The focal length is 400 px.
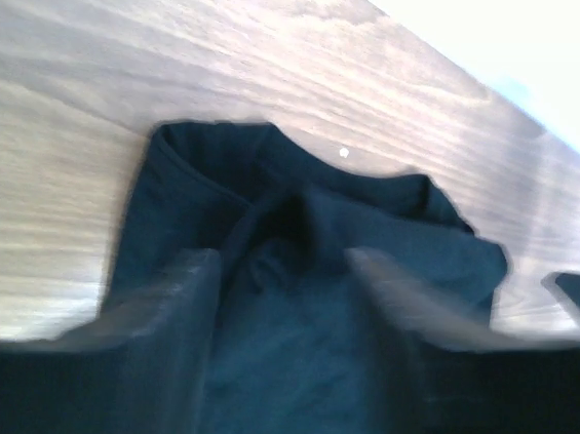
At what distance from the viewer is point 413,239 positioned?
0.289m

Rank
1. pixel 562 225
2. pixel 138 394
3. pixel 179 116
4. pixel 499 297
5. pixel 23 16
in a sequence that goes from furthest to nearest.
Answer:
pixel 562 225 > pixel 499 297 > pixel 179 116 > pixel 23 16 > pixel 138 394

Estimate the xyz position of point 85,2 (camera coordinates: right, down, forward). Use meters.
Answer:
(-0.086, -0.091, 0.163)

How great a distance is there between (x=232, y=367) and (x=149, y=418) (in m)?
0.143

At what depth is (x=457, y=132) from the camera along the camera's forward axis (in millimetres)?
321

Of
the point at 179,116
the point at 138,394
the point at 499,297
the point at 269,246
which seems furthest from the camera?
the point at 499,297

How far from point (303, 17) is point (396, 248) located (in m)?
0.161

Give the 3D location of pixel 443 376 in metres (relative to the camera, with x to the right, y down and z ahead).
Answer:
(0.027, 0.028, 0.070)

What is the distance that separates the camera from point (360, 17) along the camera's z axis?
0.248 metres

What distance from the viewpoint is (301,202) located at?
0.234 m

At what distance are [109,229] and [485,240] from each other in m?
0.311

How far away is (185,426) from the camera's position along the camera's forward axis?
0.400ft

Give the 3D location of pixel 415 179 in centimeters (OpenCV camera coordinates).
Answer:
(9.3, -2.8, 29.5)

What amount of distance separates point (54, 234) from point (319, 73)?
166mm

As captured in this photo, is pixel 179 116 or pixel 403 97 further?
pixel 403 97

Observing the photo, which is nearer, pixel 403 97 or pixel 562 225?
pixel 403 97

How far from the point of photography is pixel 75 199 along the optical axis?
6.74 inches

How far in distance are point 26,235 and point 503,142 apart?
1.225ft

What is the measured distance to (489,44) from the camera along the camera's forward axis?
0.301 metres

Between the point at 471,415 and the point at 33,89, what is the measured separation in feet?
0.599

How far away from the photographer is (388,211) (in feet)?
0.924

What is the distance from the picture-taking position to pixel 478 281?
1.170ft

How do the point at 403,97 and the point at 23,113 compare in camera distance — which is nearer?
the point at 23,113
